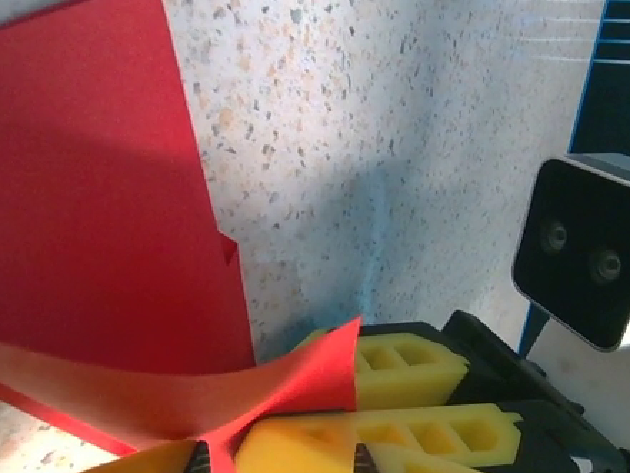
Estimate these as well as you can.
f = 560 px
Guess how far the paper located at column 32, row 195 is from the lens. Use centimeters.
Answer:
8.1 cm.
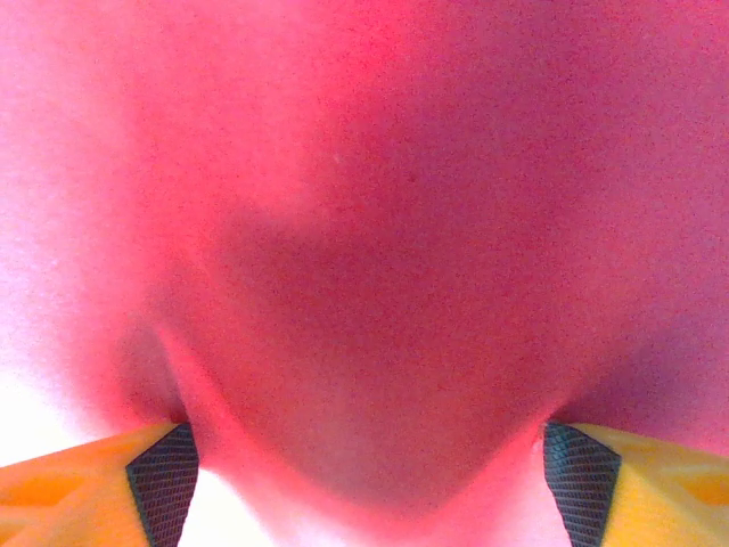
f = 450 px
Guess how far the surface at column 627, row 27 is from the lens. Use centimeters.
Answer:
5.9 cm.
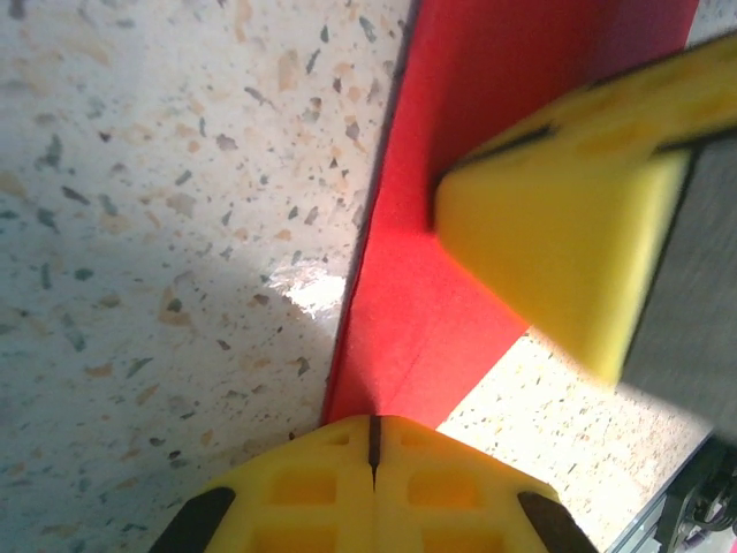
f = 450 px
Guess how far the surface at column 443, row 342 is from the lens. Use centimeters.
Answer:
9.9 cm.
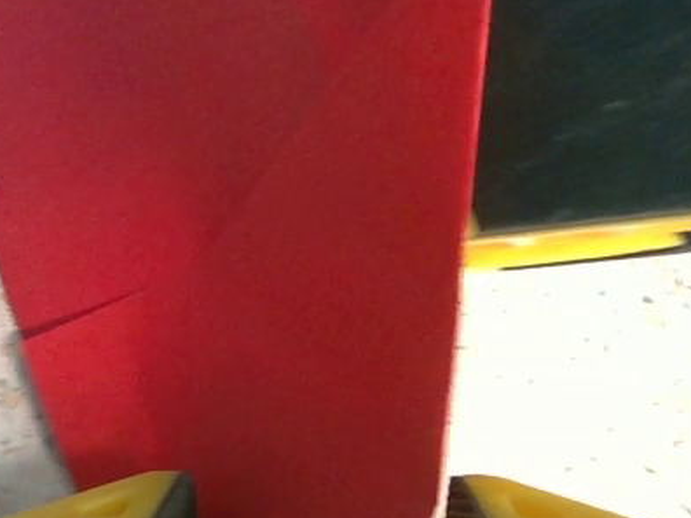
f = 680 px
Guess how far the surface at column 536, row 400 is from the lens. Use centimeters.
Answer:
15.1 cm.
